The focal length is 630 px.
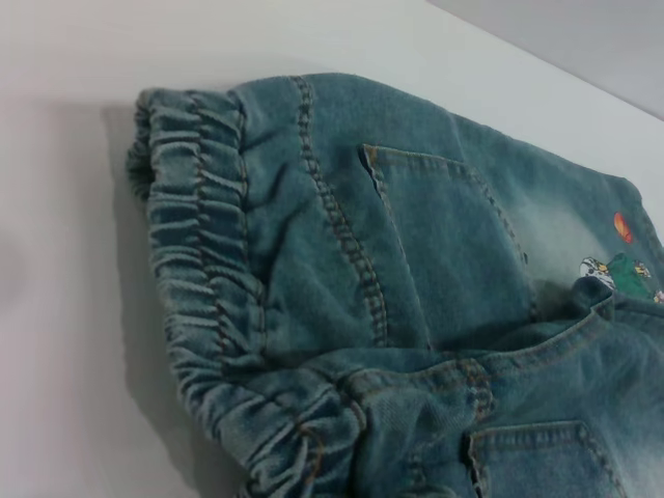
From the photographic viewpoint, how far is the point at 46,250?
0.216m

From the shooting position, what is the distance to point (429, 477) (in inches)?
10.18

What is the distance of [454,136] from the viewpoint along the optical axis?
0.390m

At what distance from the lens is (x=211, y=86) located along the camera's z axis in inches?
11.67

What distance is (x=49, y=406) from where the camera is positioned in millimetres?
197

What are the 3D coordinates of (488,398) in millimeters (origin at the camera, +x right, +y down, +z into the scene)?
(68, 62, 268)

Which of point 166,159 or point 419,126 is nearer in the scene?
point 166,159

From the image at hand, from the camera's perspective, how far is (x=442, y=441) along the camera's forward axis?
0.265m

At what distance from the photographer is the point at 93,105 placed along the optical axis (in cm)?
25.1

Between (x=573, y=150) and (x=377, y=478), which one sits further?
(x=573, y=150)

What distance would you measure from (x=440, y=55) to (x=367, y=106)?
14.9cm

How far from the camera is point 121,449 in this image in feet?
0.674

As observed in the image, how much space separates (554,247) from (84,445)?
0.336m

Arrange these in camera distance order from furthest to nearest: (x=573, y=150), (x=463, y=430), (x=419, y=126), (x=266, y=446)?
(x=573, y=150)
(x=419, y=126)
(x=463, y=430)
(x=266, y=446)

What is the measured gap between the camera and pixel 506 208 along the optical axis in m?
0.406

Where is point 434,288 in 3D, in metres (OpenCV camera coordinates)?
(0.055, 0.018, 0.323)

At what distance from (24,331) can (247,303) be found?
0.074 metres

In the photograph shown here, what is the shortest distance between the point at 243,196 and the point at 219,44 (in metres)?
0.103

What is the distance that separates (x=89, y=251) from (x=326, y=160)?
0.121 metres

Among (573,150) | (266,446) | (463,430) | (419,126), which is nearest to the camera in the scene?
(266,446)

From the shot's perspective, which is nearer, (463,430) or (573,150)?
(463,430)

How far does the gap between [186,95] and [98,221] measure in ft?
0.185

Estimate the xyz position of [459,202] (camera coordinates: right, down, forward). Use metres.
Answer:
(0.077, -0.029, 0.367)
